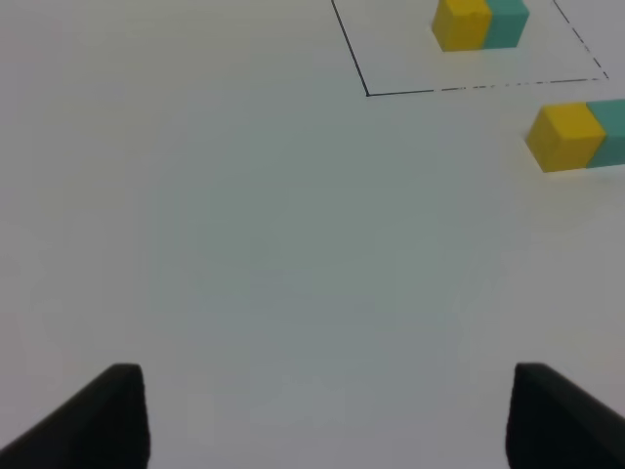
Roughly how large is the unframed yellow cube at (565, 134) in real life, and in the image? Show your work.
Actual span ≈ 5.0 cm
Endpoints: (563, 104), (569, 168)
Span in the image = √((569 − 563)² + (168 − 104)²) = 64 px
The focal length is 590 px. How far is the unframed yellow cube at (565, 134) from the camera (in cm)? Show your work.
Depth = focal length × actual span / span in the image = 590 × 5.0 / 64 = 46.1 cm
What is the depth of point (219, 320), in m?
0.38
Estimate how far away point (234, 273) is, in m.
0.40
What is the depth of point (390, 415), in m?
0.35
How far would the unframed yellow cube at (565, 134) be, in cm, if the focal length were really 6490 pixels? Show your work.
Depth = focal length × actual span / span in the image = 6490 × 5.0 / 64 = 507.0 cm
